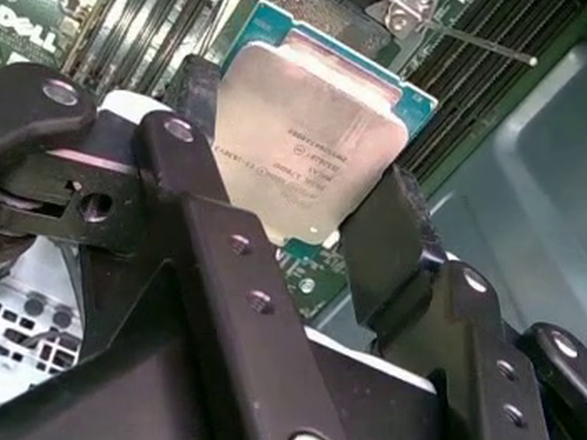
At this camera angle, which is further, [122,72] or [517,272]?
[122,72]

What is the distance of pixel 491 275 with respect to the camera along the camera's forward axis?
0.257 meters

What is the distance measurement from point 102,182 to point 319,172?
0.200ft

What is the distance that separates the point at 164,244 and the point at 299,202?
67 millimetres

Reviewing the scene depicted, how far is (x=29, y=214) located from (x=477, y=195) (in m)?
0.224

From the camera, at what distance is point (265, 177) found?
148 mm

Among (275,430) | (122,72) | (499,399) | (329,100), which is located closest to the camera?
(275,430)

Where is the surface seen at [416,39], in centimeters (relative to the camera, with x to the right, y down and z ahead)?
(4.9, -7.3, 26.7)

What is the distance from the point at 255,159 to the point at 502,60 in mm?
167

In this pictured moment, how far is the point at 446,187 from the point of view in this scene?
0.308 meters

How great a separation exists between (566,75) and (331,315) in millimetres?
158

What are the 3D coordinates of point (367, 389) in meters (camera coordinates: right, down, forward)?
(0.009, 0.022, 0.087)

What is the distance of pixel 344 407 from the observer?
0.082m

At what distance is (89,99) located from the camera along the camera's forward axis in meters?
0.104

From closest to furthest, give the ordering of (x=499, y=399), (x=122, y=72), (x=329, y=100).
(x=499, y=399) < (x=329, y=100) < (x=122, y=72)

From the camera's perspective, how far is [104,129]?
107 millimetres

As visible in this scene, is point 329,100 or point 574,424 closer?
point 574,424

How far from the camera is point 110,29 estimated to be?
0.841 feet

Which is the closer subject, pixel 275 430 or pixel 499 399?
pixel 275 430

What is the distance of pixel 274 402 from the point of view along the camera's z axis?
2.58 inches

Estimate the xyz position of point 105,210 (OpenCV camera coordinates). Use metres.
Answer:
(-0.030, -0.001, 0.103)

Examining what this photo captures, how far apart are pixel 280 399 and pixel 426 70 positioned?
0.229 meters

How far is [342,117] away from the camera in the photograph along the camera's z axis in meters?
0.141
